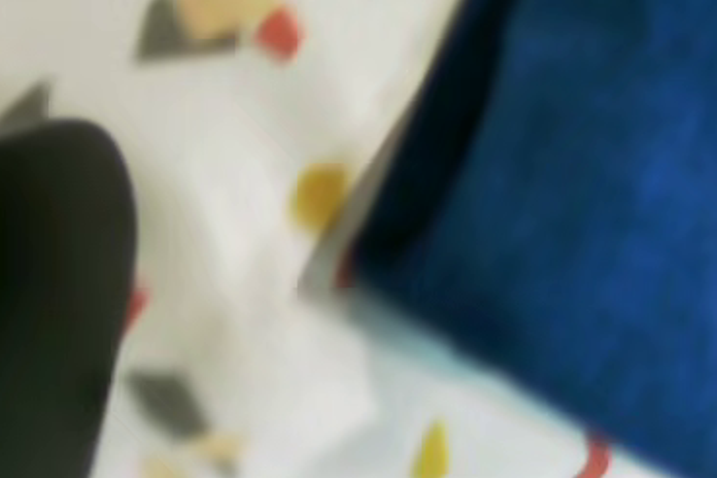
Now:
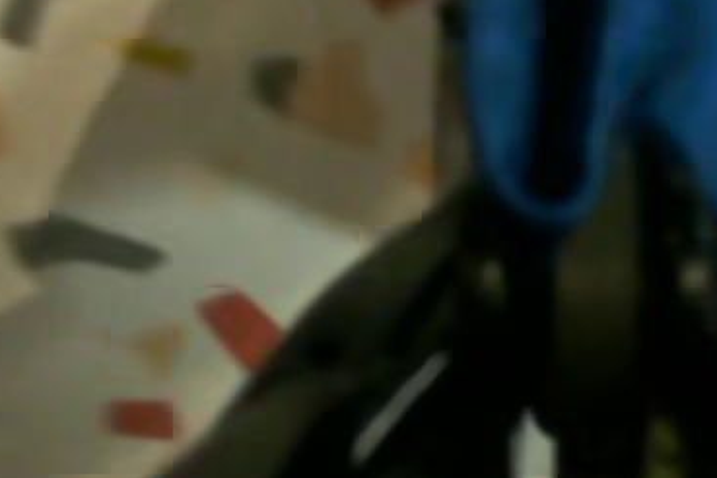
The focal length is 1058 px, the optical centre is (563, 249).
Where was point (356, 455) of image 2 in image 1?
on the gripper
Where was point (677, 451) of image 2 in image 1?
on the gripper
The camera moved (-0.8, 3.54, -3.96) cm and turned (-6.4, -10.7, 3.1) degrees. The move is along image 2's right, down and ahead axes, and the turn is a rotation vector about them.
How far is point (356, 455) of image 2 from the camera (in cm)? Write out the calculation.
In image 1: it moves with the camera, so can't triangulate
Depth by eye ~ 7.8 cm
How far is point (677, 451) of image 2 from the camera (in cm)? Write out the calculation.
In image 1: it moves with the camera, so can't triangulate
Depth by eye ~ 9.7 cm
